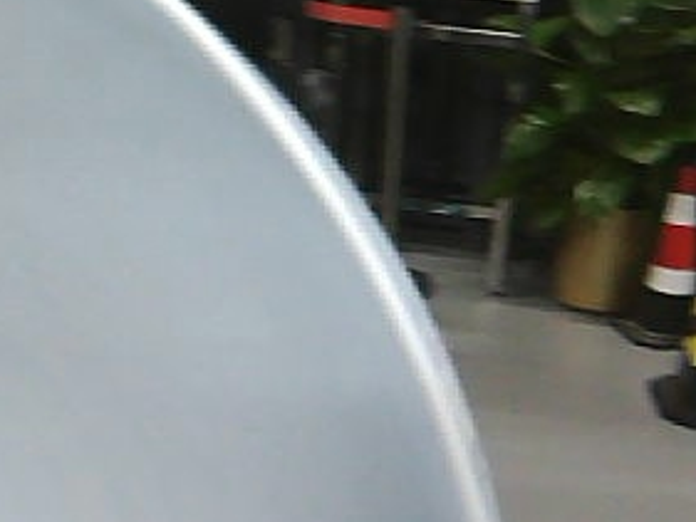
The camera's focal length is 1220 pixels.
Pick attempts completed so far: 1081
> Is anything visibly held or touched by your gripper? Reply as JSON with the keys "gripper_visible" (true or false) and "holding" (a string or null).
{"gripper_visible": false, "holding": null}
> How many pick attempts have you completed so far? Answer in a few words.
1081 pick attempts
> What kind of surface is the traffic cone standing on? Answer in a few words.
A smooth grey floor
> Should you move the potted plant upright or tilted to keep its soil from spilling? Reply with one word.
Upright
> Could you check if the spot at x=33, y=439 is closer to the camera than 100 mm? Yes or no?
No
